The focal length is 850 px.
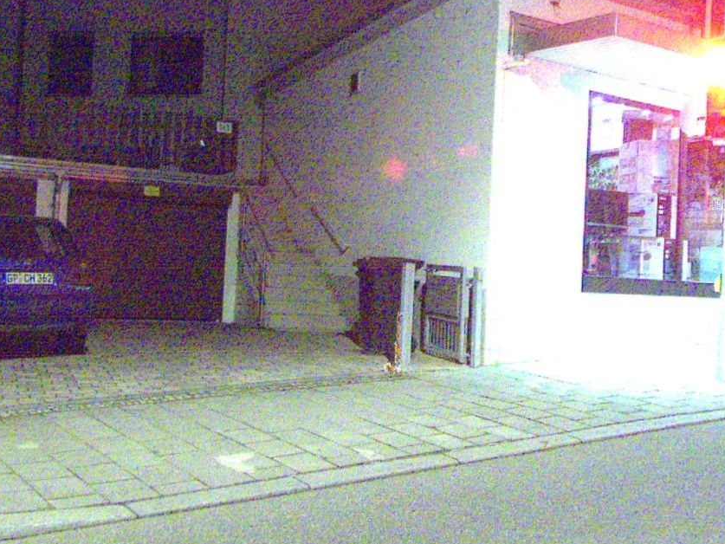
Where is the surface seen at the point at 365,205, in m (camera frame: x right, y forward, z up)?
(0.01, 11.94, 0.89)

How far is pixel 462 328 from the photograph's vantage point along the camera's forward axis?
9.59m

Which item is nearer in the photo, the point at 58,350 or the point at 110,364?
the point at 110,364

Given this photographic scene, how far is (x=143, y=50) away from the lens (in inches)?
753

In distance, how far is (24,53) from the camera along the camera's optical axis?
1797 centimetres

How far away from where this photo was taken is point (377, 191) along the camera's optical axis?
458 inches

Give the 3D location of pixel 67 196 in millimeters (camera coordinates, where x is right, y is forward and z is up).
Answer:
(-4415, 12260, 1079)

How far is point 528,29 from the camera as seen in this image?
9160 millimetres

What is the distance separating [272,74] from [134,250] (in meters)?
4.67

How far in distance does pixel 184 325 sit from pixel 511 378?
15.1ft

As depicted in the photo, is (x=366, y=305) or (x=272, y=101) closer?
(x=366, y=305)

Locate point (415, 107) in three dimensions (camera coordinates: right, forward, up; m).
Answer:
(0.62, 10.67, 1.94)

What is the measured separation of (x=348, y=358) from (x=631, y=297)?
4.01 metres

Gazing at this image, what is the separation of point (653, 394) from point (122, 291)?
783 centimetres

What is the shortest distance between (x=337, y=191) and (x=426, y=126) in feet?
9.07

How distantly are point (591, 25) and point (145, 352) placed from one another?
5345 mm

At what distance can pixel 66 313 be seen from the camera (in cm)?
804

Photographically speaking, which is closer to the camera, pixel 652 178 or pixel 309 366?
pixel 309 366

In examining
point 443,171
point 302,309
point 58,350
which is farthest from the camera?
point 302,309

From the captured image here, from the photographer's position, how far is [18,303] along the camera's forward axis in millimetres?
7671

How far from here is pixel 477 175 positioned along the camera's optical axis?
370 inches

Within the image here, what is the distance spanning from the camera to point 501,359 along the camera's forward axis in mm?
9276

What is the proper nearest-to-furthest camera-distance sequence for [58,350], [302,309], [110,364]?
1. [110,364]
2. [58,350]
3. [302,309]
